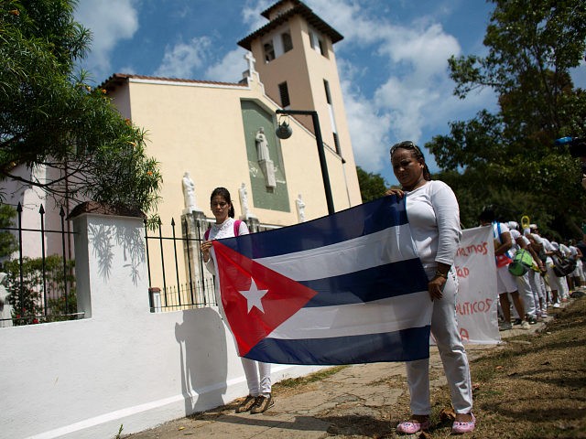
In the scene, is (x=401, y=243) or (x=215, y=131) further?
(x=215, y=131)

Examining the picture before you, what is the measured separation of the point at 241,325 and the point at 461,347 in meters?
2.21

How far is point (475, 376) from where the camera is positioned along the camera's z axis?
452 cm

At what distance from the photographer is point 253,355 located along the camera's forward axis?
4391mm

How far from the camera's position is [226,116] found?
20094 mm

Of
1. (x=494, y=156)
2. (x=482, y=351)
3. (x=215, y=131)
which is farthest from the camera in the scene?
(x=215, y=131)

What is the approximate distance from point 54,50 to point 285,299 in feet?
11.1

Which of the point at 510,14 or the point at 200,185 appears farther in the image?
the point at 200,185

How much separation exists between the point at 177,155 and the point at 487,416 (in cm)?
1550

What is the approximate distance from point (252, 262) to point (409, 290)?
178 cm

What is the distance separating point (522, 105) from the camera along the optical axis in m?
11.9

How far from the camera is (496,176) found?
465 inches

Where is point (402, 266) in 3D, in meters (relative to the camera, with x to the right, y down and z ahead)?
(0.78, 0.34, 3.34)

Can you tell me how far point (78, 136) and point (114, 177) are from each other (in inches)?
22.8

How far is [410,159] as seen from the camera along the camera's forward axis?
10.8 ft

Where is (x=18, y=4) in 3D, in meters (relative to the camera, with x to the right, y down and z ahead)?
(-2.33, -1.83, 3.98)

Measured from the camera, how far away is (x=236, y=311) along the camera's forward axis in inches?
182

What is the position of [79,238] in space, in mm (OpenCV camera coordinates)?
(-2058, 181, 4512)

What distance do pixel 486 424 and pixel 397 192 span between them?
5.33 ft

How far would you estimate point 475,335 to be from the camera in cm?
578

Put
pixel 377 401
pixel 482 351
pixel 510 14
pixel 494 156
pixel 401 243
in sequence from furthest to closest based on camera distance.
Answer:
1. pixel 494 156
2. pixel 510 14
3. pixel 482 351
4. pixel 377 401
5. pixel 401 243

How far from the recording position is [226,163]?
19.3 m

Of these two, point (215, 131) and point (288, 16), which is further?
point (288, 16)
